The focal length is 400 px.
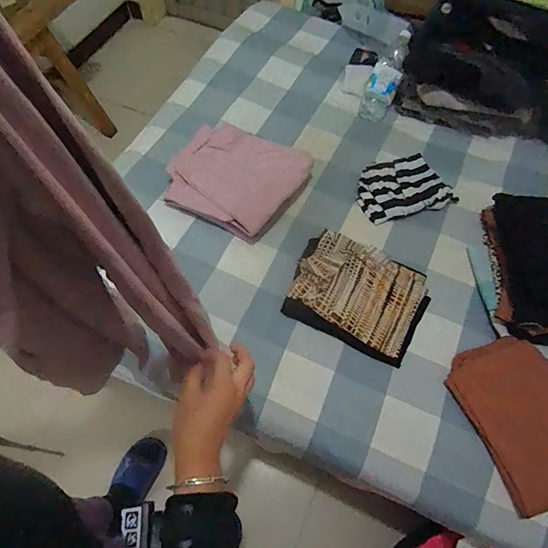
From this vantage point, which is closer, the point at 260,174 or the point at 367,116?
the point at 260,174

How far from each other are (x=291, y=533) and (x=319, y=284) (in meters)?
0.732

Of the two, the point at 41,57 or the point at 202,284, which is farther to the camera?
the point at 41,57

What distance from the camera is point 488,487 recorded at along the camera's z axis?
68.2 cm

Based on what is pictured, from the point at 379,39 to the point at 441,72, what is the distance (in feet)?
1.053

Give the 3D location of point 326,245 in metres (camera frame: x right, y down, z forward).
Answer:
(0.112, -0.062, 0.850)

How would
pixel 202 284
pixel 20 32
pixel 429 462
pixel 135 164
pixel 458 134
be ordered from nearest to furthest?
1. pixel 429 462
2. pixel 202 284
3. pixel 135 164
4. pixel 458 134
5. pixel 20 32

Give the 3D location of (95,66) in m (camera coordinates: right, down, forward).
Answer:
(-0.881, -1.028, 1.971)

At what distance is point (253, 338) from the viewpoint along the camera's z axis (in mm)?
780

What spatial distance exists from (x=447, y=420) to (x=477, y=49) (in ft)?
2.648

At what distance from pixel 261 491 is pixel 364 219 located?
2.634ft

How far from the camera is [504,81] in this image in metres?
0.938

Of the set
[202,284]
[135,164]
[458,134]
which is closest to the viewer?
[202,284]

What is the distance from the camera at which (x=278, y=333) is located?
77.9cm

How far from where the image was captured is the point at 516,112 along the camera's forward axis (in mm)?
980

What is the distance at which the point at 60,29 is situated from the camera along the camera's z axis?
187.4cm

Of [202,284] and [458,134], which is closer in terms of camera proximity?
[202,284]

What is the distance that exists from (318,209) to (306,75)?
1.569ft

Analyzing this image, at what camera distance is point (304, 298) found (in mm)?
791

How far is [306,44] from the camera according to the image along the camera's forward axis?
49.84 inches

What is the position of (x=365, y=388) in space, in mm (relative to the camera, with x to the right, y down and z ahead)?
(171, 214, 746)

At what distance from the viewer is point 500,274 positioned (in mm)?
828

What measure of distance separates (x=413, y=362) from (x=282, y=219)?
408 mm
